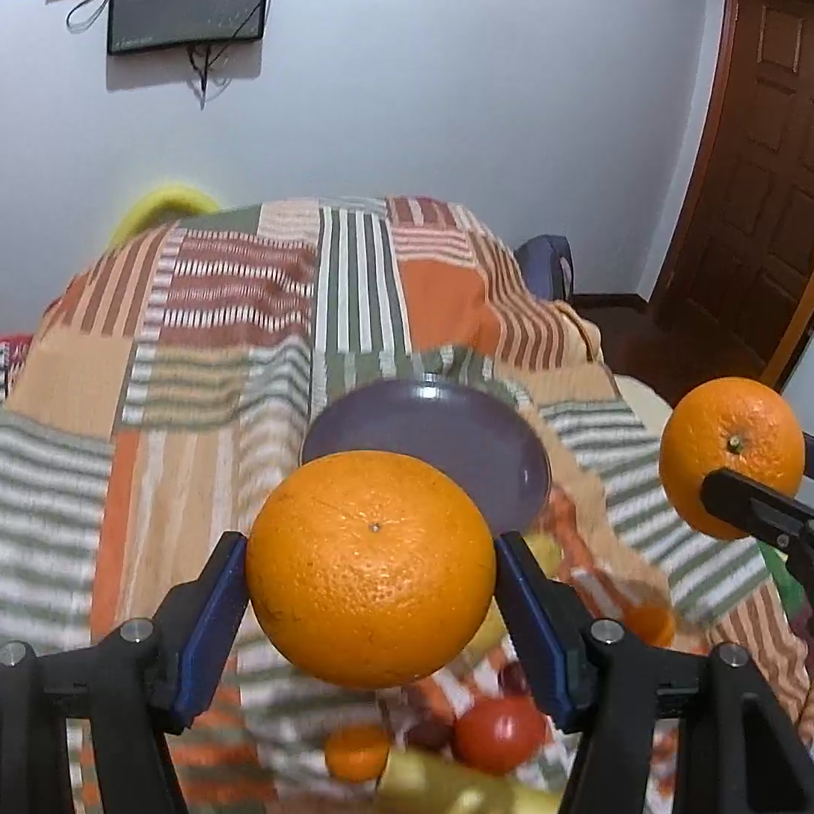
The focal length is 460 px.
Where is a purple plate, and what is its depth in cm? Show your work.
Pixel: (448, 422)
Edges: (330, 403), (550, 485)
Apparent span = sqrt((550 - 330)^2 + (485 - 403)^2) = 235 px
Actual span: about 19.3 cm
Distance from the camera = focal length * actual span / apparent span = 460 * 19.3 / 235 = 37.8 cm
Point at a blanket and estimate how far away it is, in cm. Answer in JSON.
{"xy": [194, 418], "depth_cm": 38.7}
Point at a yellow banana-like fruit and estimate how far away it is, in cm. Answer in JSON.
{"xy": [471, 807], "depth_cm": 15.0}
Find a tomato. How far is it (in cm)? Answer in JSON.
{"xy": [498, 734], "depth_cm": 17.8}
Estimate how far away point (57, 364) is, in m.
0.358
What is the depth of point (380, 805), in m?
0.160
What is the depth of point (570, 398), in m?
0.440
